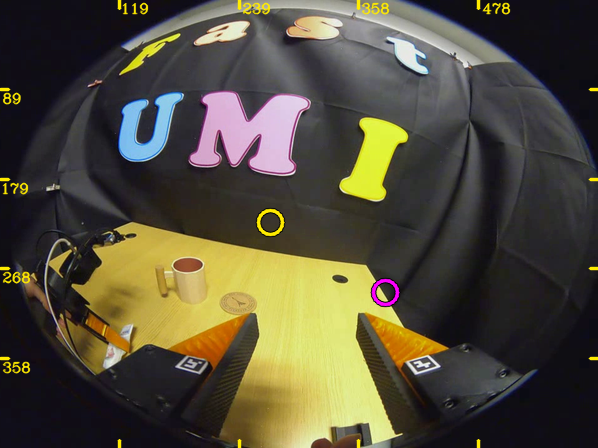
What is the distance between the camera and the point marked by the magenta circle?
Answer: Around 74.8 centimeters.
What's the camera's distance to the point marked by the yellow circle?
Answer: Around 70.9 centimeters.
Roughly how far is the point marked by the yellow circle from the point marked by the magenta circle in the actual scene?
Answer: Around 57.7 centimeters.
